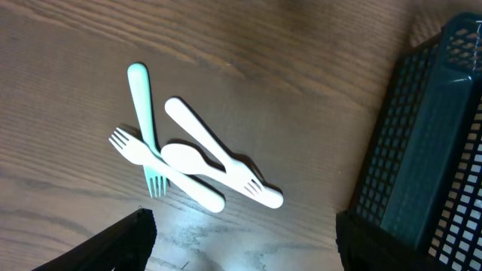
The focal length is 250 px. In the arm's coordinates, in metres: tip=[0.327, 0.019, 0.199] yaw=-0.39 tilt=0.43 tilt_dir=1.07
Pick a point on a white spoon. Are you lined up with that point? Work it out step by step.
White spoon: at (181, 156)
Where the gripper would land: (233, 158)
Gap right in the picture ≈ -0.061 m
Gap up in the picture ≈ 0.002 m
Picture right, in the arm's axes = (cos(yaw), sin(yaw)) = (cos(-0.39), sin(-0.39)) = (0.925, -0.380)
Picture up, in the arm's axes = (-sin(yaw), cos(yaw)) = (0.380, 0.925)
Move = gap right × picture right + gap up × picture up = -0.061 × (0.925, -0.380) + 0.002 × (0.380, 0.925) = (-0.056, 0.025) m
Target = tip + move = (0.327, 0.019) + (-0.056, 0.025) = (0.271, 0.044) m
Length of the move = √((-0.056)² + 0.025²) = 0.061 m
Lined up (within 0.02 m)? 0.061 ≥ 0.02, so no
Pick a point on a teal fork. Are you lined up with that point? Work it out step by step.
Teal fork: at (138, 75)
Where the gripper would land: (233, 158)
Gap right in the picture ≈ -0.113 m
Gap up in the picture ≈ 0.097 m
Picture right, in the arm's axes = (cos(yaw), sin(yaw)) = (cos(-0.39), sin(-0.39)) = (0.925, -0.380)
Picture up, in the arm's axes = (-sin(yaw), cos(yaw)) = (0.380, 0.925)
Move = gap right × picture right + gap up × picture up = -0.113 × (0.925, -0.380) + 0.097 × (0.380, 0.925) = (-0.068, 0.133) m
Target = tip + move = (0.327, 0.019) + (-0.068, 0.133) = (0.259, 0.152) m
Length of the move = √((-0.068)² + 0.133²) = 0.149 m
Lined up (within 0.02 m)? 0.149 ≥ 0.02, so no
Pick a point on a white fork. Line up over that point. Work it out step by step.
White fork: at (131, 147)
Where the gripper would land: (233, 158)
Gap right in the picture ≈ -0.119 m
Gap up in the picture ≈ 0.013 m
Picture right, in the arm's axes = (cos(yaw), sin(yaw)) = (cos(-0.39), sin(-0.39)) = (0.925, -0.380)
Picture up, in the arm's axes = (-sin(yaw), cos(yaw)) = (0.380, 0.925)
Move = gap right × picture right + gap up × picture up = -0.119 × (0.925, -0.380) + 0.013 × (0.380, 0.925) = (-0.105, 0.057) m
Target = tip + move = (0.327, 0.019) + (-0.105, 0.057) = (0.222, 0.076) m
Length of the move = √((-0.105)² + 0.057²) = 0.119 m
Already lined up (within 0.02 m)? 0.119 ≥ 0.02, so no
